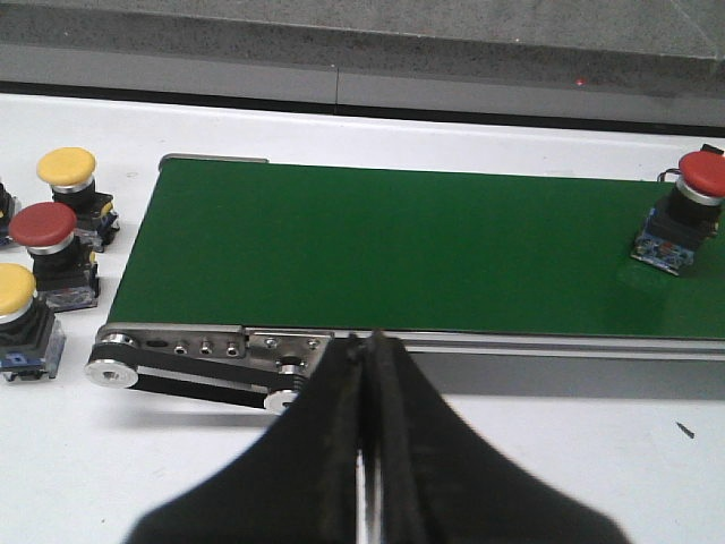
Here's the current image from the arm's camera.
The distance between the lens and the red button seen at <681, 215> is 0.355 m.
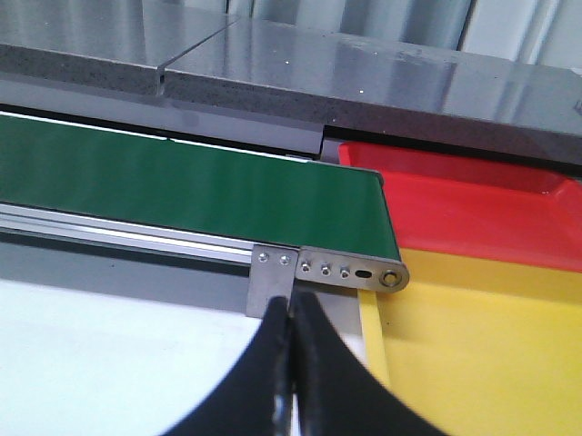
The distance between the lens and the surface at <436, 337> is 0.355 m.
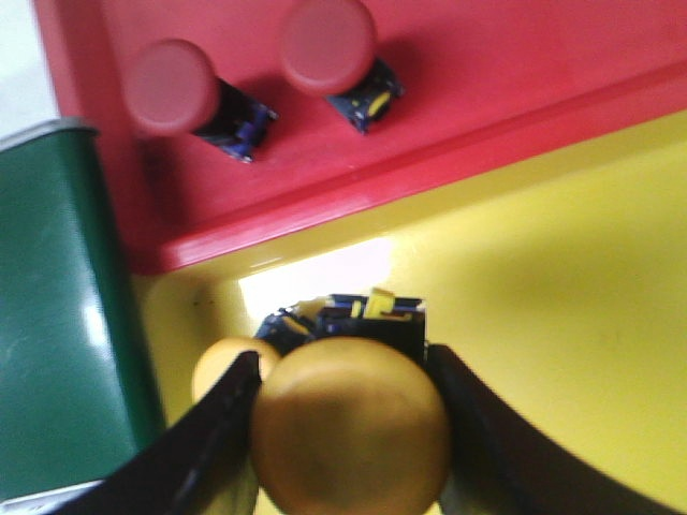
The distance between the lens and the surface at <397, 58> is 0.266 m.
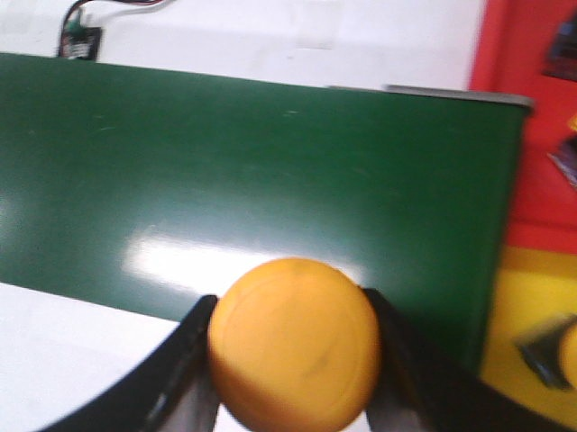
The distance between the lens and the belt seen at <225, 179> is 0.258 m.
